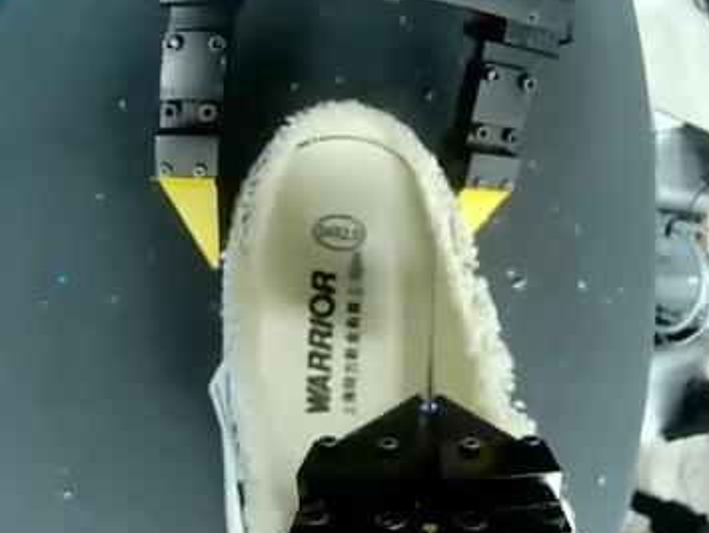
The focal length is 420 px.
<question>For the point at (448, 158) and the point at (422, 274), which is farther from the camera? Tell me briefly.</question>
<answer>The point at (448, 158).</answer>
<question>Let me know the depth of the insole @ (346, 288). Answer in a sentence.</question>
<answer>It's 13.8 cm away.</answer>
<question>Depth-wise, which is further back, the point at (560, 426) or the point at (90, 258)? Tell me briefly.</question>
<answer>The point at (560, 426), by depth.</answer>
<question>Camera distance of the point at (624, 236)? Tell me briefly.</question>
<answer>Somewhere near 20.4 cm.</answer>
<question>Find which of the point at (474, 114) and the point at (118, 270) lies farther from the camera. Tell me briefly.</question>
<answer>The point at (118, 270).</answer>
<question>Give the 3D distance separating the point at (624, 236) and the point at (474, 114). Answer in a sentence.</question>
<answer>I get 13.9 cm.</answer>
